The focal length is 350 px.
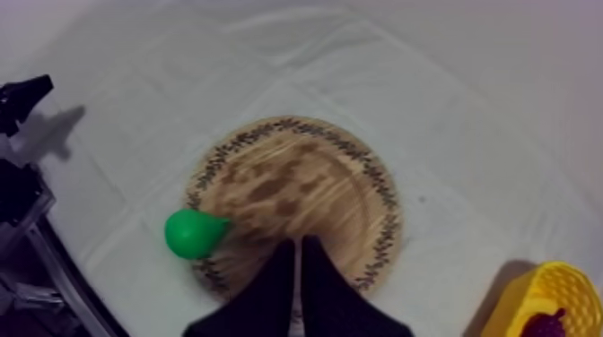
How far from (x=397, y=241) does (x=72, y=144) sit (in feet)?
1.823

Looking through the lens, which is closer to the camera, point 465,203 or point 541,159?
point 465,203

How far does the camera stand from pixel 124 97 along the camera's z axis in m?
0.541

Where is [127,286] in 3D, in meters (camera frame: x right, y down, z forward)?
(-0.264, 0.168, 0.432)

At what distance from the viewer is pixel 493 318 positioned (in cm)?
41.1

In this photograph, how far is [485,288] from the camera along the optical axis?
1.501 ft

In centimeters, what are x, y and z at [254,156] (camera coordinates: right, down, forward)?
(-8.4, -2.0, 50.8)

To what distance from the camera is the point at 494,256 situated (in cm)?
47.5

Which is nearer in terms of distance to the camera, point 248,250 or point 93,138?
point 248,250

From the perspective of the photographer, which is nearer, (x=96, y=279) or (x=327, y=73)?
(x=96, y=279)

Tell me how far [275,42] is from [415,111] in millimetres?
273

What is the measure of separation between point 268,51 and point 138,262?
40.5 centimetres

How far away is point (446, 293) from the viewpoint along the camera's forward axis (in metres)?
0.453

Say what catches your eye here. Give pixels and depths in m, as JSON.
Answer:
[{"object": "pear", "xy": [191, 234], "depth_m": 0.405}, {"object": "basket", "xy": [549, 291], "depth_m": 0.422}, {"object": "board", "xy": [296, 179], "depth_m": 0.501}]

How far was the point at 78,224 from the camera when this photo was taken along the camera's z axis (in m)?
0.458

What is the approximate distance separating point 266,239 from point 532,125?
523 mm

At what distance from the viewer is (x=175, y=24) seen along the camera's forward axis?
60.1cm

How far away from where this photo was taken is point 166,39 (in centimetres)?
58.7
